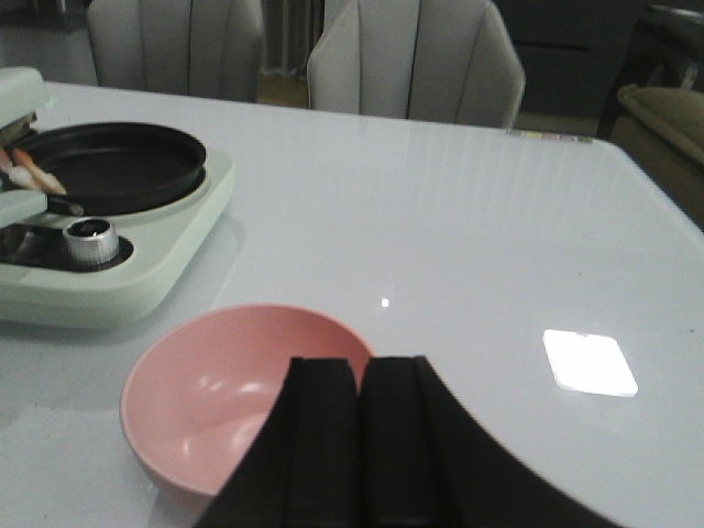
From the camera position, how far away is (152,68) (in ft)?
5.089

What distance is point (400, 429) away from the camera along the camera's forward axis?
0.290 feet

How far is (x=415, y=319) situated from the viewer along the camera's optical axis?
440mm

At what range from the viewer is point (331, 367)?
0.104 m

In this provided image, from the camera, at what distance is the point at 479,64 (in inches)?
47.75

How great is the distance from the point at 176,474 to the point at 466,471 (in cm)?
24.4

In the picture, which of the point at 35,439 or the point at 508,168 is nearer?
the point at 35,439

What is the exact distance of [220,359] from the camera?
349mm

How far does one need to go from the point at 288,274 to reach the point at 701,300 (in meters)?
0.375

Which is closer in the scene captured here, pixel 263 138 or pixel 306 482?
pixel 306 482

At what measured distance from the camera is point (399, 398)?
96 mm

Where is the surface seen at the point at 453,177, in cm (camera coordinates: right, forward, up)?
(13.8, 71.0, 9.6)

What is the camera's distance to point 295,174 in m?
0.679

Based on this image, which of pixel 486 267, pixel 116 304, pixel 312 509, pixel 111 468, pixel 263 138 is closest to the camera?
pixel 312 509

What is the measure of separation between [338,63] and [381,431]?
1.222m

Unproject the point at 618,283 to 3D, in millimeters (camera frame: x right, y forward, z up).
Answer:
(254, 512, -30)

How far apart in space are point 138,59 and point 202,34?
0.200 metres

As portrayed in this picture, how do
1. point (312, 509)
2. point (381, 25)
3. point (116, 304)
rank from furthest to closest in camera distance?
point (381, 25) > point (116, 304) > point (312, 509)

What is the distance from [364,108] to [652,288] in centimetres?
90.0

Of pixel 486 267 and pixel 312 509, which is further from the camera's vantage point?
pixel 486 267

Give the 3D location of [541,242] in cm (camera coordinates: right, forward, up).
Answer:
(20.3, 57.1, 0.9)

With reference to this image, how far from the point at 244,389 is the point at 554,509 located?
0.293 metres

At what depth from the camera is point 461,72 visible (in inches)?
48.90
